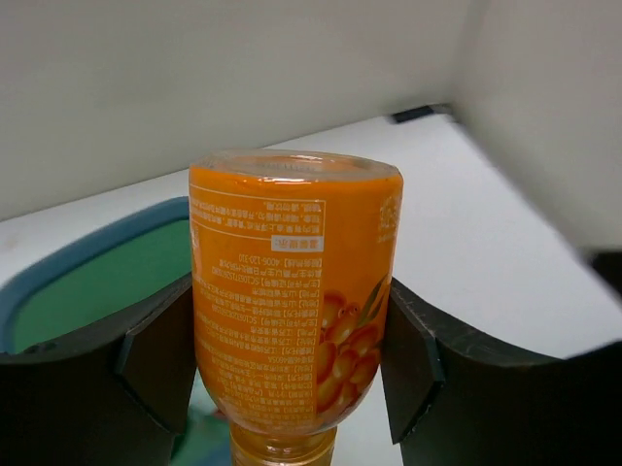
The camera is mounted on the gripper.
(1) At what distance from the camera does the orange plastic bottle located at 292,291 appear? Reply in plain English.
Solution: 9.8 centimeters from the camera.
(2) Say the depth of the surface at 402,346. Reply in plain English.
Solution: Depth: 10.3 centimeters.
(3) closer one? the surface at 120,373 / the surface at 78,320
Reply in plain English.
Solution: The surface at 120,373 is the nearer one.
